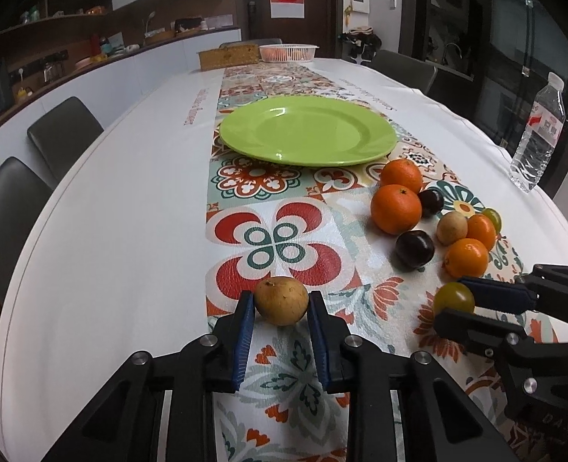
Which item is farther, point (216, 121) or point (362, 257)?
point (216, 121)

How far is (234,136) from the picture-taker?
0.243 meters

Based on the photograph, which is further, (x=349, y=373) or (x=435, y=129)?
(x=435, y=129)

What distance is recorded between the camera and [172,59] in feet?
4.311

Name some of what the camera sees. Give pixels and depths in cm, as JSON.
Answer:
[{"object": "tan round fruit", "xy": [281, 301], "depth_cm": 10.7}, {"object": "patterned runner", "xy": [283, 246], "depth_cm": 16.2}]

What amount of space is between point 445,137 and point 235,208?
37.2 centimetres

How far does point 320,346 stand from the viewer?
0.080 m

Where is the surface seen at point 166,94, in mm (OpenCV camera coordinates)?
(-346, -410, 541)

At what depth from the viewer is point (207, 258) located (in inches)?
6.15

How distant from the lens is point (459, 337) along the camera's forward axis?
0.276 feet

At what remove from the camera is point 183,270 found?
150 millimetres

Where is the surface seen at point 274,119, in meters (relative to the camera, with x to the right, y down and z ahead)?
(-0.013, -0.155, 0.299)

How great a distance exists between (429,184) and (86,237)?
14.29 inches

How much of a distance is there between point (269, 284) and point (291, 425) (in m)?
0.076

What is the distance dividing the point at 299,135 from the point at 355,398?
10.59 inches

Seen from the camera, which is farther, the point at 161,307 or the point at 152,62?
the point at 152,62

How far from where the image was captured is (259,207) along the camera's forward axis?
0.189 meters

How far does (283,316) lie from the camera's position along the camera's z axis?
10.8 cm
